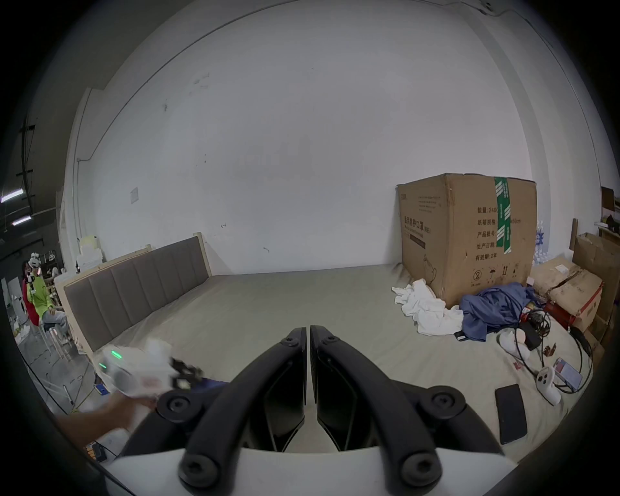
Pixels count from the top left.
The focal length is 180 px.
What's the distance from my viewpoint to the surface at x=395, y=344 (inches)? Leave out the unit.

18.6

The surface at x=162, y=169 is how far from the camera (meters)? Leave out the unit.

1.310

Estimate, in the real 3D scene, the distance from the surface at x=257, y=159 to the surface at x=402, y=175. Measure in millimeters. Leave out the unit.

965

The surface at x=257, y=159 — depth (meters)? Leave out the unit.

1.140

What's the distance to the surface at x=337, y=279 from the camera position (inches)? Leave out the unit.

40.0

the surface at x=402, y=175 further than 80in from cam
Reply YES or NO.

NO.

